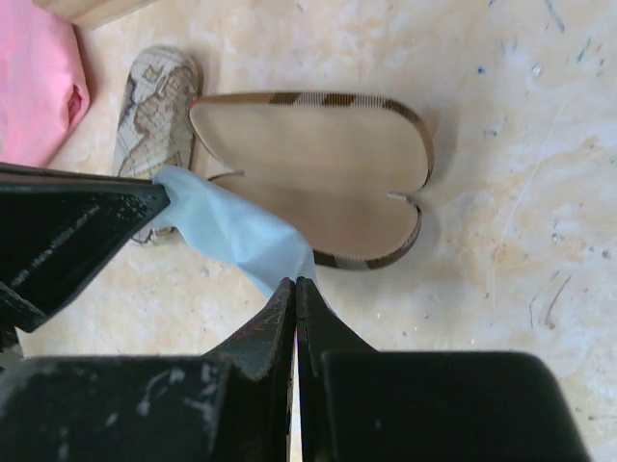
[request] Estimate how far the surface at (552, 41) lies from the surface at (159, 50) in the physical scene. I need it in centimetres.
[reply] Approx. 25.9 cm
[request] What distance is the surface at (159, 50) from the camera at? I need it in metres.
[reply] Approx. 0.286 m
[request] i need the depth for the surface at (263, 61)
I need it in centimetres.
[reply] Approx. 27.2 cm
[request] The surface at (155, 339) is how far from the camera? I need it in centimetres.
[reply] Approx. 33.2 cm
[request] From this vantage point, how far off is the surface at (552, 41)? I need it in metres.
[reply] Approx. 0.181 m
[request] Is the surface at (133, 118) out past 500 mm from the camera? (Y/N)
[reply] N
